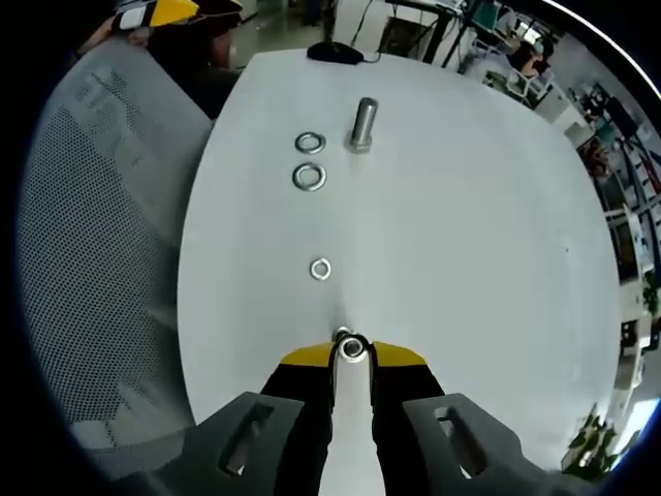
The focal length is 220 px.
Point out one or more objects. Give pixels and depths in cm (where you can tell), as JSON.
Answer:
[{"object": "stud", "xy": [363, 124], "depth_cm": 20.1}, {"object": "small washer", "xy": [352, 348]}, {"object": "grey mesh chair", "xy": [93, 238]}]

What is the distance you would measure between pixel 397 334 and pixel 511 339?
0.529ft

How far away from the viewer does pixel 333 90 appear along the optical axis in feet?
0.907

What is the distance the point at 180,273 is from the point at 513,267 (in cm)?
38.8

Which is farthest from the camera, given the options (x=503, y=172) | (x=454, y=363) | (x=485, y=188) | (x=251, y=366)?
(x=503, y=172)

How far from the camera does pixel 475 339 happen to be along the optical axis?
0.617ft

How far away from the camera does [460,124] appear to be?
292 mm

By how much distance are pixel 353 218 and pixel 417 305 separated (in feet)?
0.340

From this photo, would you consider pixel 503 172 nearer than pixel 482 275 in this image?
No

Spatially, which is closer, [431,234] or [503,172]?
[431,234]

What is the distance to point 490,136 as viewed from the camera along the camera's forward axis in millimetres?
299

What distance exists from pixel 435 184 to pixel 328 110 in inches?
6.85

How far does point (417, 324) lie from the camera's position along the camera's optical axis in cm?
18.7

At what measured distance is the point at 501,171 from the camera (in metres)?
0.272

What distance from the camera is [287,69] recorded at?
0.291 metres

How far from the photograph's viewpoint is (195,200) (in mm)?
198

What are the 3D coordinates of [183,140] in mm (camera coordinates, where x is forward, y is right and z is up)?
(196, -207, 137)

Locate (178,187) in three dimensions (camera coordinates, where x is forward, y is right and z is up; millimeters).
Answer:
(203, -205, 73)
